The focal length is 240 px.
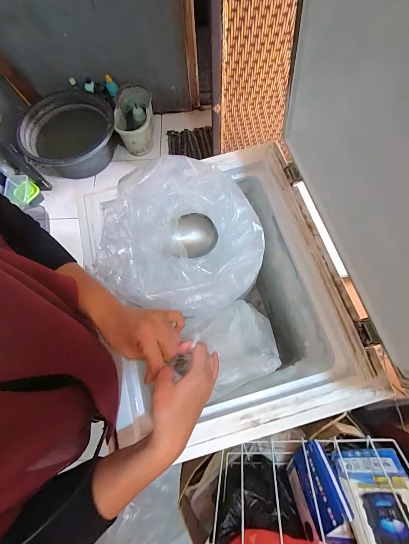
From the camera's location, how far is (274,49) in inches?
33.20

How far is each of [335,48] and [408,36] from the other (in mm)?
81

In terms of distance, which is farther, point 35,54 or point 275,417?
point 35,54

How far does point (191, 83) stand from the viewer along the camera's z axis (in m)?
1.547

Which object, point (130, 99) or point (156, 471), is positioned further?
point (130, 99)

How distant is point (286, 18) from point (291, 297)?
2.922ft

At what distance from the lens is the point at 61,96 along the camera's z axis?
146.6cm

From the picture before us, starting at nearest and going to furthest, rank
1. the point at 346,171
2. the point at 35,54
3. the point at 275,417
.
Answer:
the point at 275,417 → the point at 346,171 → the point at 35,54

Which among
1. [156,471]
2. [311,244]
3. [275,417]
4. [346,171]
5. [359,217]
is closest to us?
[156,471]

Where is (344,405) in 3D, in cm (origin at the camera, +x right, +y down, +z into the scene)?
(22.2, 21.3, 39.0)

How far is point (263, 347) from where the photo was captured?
1.504 ft

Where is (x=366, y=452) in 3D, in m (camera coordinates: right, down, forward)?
(0.268, 0.299, 0.406)

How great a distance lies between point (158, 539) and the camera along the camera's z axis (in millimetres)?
799

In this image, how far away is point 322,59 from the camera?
35.3cm

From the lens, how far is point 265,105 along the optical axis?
1.036 meters

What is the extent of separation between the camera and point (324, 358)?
44.1 centimetres

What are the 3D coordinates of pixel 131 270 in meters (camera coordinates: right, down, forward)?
(-0.109, -0.002, 0.366)

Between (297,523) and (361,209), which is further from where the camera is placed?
(361,209)

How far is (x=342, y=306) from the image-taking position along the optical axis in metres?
0.442

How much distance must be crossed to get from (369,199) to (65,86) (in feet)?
5.742

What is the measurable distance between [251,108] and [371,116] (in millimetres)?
745

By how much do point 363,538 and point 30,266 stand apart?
545mm

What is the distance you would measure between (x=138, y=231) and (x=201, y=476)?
19.54 inches
